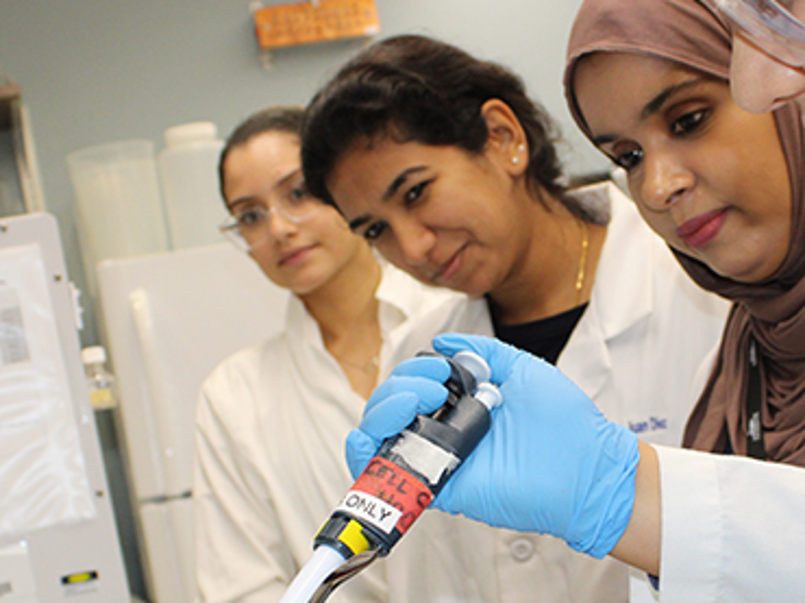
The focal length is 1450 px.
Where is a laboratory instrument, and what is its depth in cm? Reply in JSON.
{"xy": [325, 571], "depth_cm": 54.5}
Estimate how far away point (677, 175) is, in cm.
74.5
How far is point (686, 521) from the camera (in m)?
0.605
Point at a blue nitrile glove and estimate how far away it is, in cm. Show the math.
Location: (518, 447)
Edge pixels: (384, 382), (634, 503)
Size in the image = √((634 - 384)² + (503 - 382)²) = 278 px
Real size ≈ 12.0 cm
Distance = focal length × real size / size in the image = 1450 × 12.0 / 278 = 62.6 cm
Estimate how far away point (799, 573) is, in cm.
60.0
